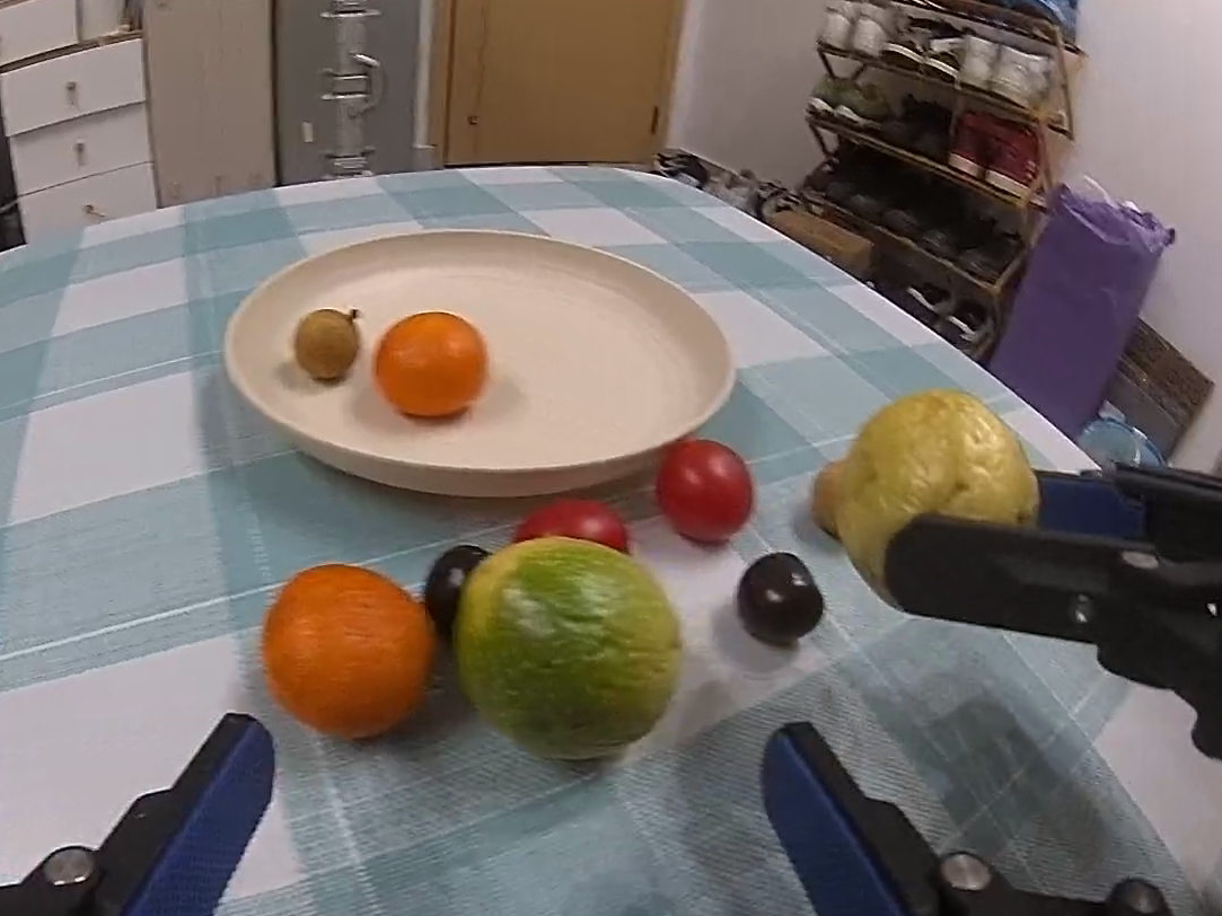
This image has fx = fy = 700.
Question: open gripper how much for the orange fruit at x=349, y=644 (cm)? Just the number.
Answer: 3.7

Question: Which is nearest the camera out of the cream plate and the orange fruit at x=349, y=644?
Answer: orange fruit

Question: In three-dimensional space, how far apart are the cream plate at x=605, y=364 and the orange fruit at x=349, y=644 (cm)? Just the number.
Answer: 18.9

